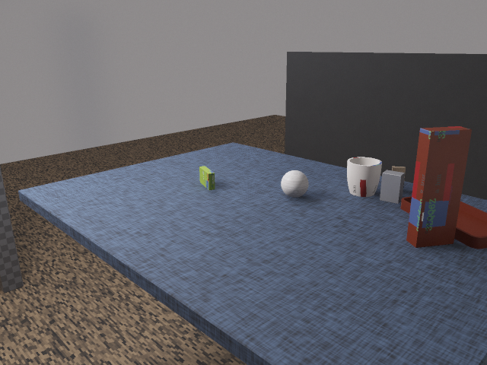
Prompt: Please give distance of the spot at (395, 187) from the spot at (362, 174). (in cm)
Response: 8.0

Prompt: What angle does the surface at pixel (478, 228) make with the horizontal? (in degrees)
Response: 0

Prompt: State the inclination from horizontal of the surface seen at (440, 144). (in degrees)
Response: 90

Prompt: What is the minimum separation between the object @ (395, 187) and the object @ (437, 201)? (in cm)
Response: 17.9

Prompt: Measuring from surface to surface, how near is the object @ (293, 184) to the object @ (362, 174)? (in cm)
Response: 10.2

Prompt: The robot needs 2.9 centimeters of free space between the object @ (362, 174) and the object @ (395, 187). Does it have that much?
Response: no

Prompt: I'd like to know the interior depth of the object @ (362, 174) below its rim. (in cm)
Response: 7.6

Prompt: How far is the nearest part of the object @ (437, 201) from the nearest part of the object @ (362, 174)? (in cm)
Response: 22.9

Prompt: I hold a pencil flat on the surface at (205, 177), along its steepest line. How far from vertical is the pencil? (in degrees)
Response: 0

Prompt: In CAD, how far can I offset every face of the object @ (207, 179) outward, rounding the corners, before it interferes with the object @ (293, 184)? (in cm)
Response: 17.5

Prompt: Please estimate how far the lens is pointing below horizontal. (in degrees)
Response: 18

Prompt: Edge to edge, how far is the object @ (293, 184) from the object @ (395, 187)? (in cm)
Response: 17.0

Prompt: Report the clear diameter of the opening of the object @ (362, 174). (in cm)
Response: 7.2

